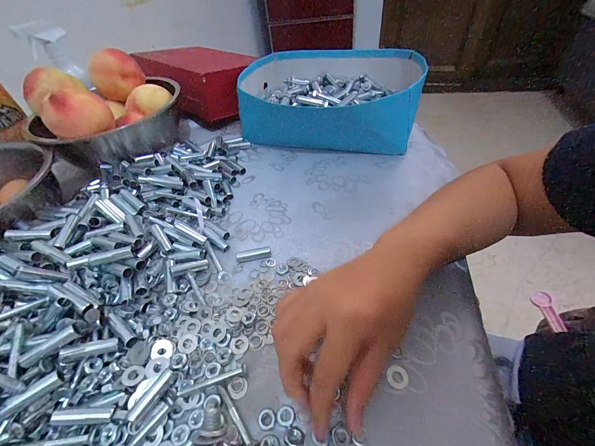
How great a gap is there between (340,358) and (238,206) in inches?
10.16

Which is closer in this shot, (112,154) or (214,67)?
(112,154)

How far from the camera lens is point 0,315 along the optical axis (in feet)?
0.739

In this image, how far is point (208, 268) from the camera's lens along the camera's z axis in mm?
303

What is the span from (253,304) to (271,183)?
0.195 meters

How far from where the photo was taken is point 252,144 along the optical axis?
480mm

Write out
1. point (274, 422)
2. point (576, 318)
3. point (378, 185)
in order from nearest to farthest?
point (274, 422), point (378, 185), point (576, 318)

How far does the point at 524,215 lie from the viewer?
0.955 feet

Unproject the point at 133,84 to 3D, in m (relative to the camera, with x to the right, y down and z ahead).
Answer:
(-0.282, -0.238, 0.463)

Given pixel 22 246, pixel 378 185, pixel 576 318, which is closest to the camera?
pixel 22 246

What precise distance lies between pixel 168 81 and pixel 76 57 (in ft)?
3.198

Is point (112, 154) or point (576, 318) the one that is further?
point (576, 318)

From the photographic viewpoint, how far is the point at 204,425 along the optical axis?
0.203m

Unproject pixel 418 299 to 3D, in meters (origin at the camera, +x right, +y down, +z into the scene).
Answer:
(0.114, 0.072, 0.253)

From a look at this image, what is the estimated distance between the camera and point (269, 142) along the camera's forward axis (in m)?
0.472

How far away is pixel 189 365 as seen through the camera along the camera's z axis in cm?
23.1

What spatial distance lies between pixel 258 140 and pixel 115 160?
224 mm

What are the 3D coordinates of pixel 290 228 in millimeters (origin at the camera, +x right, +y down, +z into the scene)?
(-9, 7, 338)

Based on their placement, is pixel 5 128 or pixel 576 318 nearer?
pixel 5 128

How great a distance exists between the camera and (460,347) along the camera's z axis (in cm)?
22.7

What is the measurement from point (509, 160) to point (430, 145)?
0.154 meters

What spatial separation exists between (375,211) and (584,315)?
50.5cm

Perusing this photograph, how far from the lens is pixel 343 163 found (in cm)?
42.3
